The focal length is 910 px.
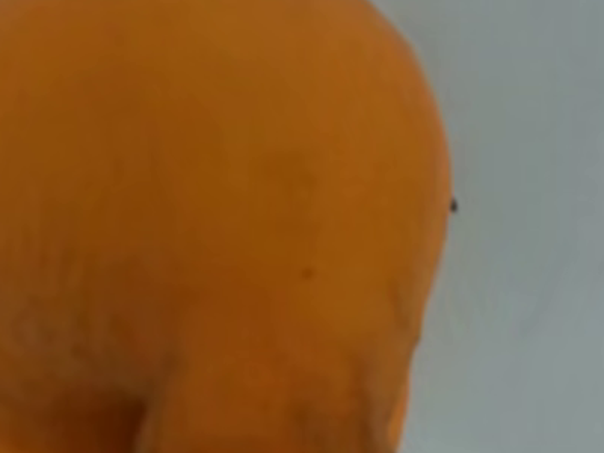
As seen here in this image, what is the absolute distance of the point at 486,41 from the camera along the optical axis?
14.4cm

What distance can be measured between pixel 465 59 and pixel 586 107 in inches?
0.86

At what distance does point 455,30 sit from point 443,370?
58 mm

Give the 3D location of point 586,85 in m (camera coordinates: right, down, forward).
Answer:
(0.045, -0.022, 0.149)

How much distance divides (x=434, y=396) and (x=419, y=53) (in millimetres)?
59

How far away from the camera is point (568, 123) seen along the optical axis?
0.150 m

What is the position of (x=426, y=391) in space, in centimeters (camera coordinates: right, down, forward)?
(2.1, 2.9, 16.1)

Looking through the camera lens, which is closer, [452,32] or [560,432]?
[452,32]

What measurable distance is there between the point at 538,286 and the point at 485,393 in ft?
0.069

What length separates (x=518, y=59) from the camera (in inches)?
5.74

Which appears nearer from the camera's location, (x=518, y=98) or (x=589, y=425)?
(x=518, y=98)

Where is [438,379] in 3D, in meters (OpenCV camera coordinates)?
(0.024, 0.026, 0.161)

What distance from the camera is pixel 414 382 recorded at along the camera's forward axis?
6.30 inches

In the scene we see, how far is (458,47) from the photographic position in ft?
0.472

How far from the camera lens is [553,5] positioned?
144mm

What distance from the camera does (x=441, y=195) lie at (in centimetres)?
14.5

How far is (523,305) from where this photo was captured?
15.9 cm

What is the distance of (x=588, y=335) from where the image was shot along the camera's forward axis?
0.534 ft

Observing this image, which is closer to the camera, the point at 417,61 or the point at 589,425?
the point at 417,61
